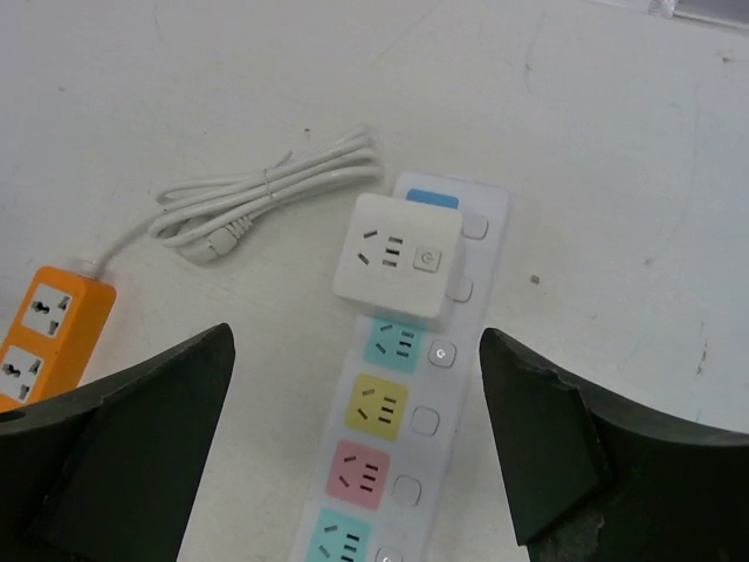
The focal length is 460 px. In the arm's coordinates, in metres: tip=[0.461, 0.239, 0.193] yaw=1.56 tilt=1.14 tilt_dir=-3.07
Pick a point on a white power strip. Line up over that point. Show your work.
White power strip: pixel (372, 500)
Spot straight below the gripper: (405, 369)
Offset right in the picture ≈ -0.020 m
Offset up in the picture ≈ -0.078 m
Picture right, in the arm's axes = (cos(yaw), sin(yaw)) = (cos(1.56), sin(1.56)) = (0.011, 1.000)
Picture up, in the arm's axes = (-sin(yaw), cos(yaw)) = (-1.000, 0.011)
Move = offset right × picture right + offset up × picture up = -0.020 × (0.011, 1.000) + (-0.078) × (-1.000, 0.011) = (0.078, -0.021) m
New position = tip + move = (0.461, 0.239) + (0.078, -0.021) = (0.539, 0.218) m
Distance to move = √(0.078² + (-0.021)²) = 0.081 m
Already lined up (within 0.02 m)? 0.081 ≥ 0.02, so no
